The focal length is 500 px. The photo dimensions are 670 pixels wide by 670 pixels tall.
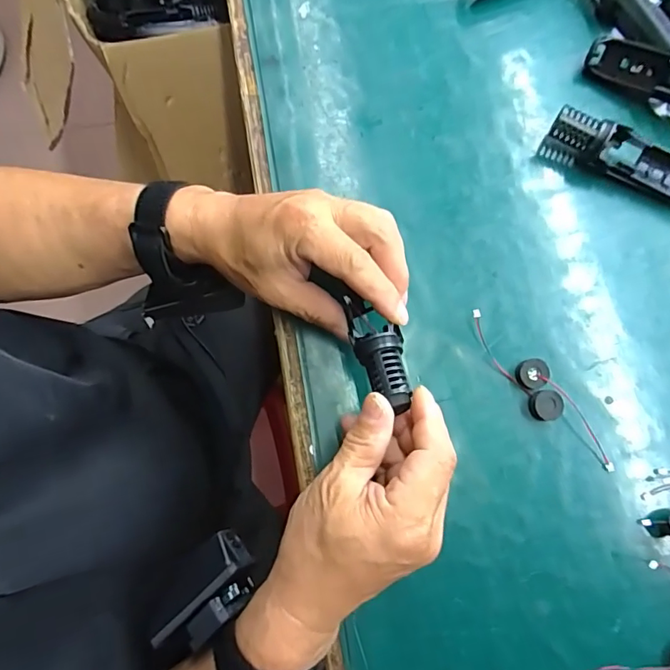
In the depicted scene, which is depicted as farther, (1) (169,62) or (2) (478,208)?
(1) (169,62)

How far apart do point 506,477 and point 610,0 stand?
0.379 metres

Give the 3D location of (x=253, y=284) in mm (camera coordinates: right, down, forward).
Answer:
(-52, -32, 320)

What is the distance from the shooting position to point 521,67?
399mm

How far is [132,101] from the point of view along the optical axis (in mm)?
625

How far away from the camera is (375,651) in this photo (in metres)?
0.307

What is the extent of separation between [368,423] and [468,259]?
159mm

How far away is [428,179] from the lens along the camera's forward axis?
381 millimetres

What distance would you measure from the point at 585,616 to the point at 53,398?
0.362 metres

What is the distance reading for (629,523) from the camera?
12.67 inches

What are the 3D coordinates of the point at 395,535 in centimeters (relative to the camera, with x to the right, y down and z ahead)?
(3.0, 10.0, 24.4)

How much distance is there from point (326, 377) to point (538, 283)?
6.67 inches

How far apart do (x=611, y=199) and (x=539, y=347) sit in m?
0.131

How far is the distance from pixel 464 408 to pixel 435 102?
0.784 ft

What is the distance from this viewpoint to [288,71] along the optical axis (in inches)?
15.83

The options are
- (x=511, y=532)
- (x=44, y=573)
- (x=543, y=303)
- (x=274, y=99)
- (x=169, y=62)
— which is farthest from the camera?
(x=169, y=62)

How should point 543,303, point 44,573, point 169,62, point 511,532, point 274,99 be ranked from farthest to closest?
point 169,62
point 274,99
point 543,303
point 511,532
point 44,573

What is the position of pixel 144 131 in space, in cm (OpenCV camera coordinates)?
(-23.8, -25.5, 63.9)

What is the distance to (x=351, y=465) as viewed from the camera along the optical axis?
27.1cm

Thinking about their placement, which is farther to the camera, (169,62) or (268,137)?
(169,62)

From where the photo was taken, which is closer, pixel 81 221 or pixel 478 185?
pixel 81 221

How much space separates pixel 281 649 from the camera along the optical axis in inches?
9.93

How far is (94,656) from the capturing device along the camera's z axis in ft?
0.892
